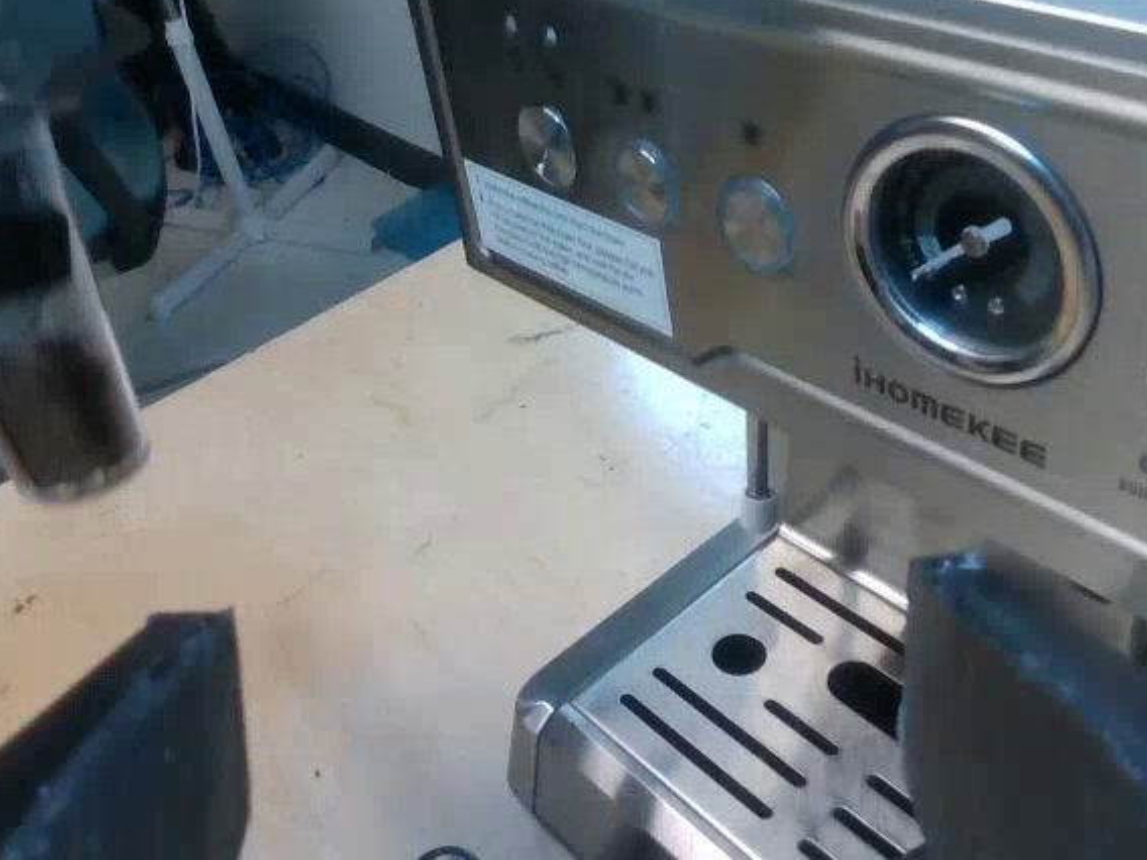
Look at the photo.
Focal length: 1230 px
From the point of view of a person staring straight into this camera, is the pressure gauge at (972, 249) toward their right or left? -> left
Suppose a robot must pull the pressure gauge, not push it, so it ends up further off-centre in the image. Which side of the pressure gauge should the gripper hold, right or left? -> right
